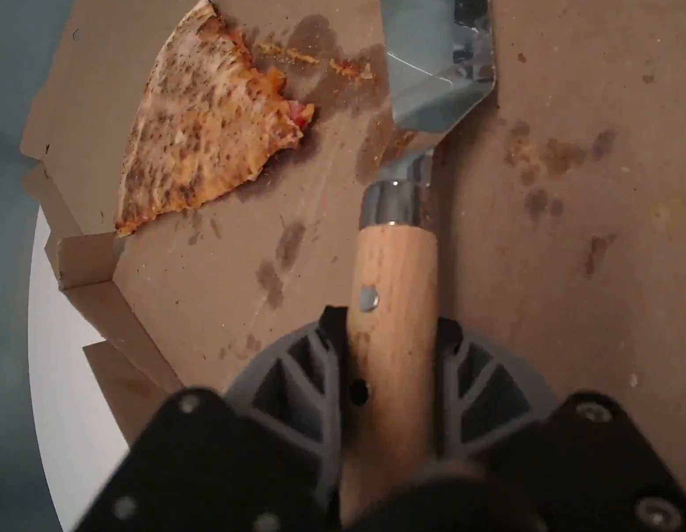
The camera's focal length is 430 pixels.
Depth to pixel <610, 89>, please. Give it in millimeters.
Roughly 111 mm from the viewpoint.
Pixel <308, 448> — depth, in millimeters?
Estimated at 78 mm.
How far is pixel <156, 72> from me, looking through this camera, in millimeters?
Maybe 298 mm.
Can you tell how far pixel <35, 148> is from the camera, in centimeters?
I'd estimate 63.4 cm.
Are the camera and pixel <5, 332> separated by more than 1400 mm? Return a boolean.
False
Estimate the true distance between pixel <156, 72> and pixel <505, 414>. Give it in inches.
Around 12.5 in, point to point.
